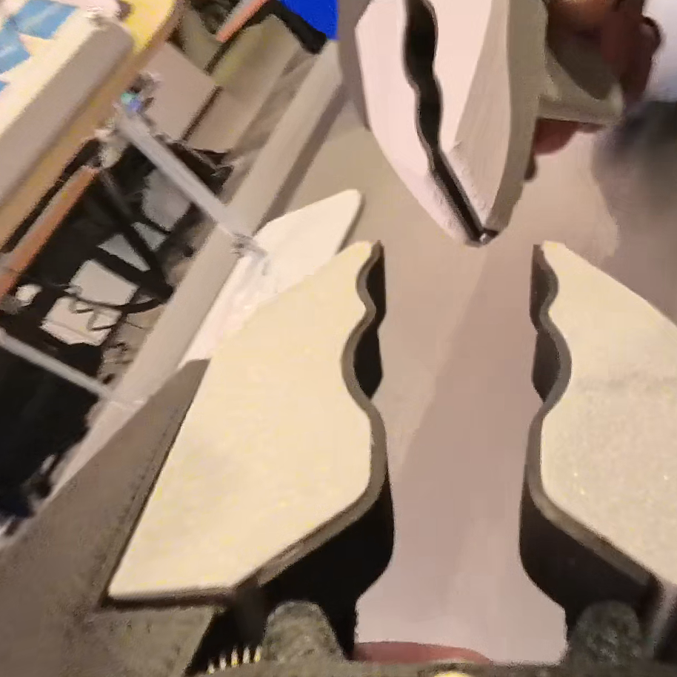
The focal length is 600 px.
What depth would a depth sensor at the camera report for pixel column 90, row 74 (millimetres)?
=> 353 millimeters
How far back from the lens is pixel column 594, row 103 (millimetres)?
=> 148 millimeters
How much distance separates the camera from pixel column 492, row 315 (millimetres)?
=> 239 millimeters
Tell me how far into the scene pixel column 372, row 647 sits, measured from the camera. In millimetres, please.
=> 204 millimeters
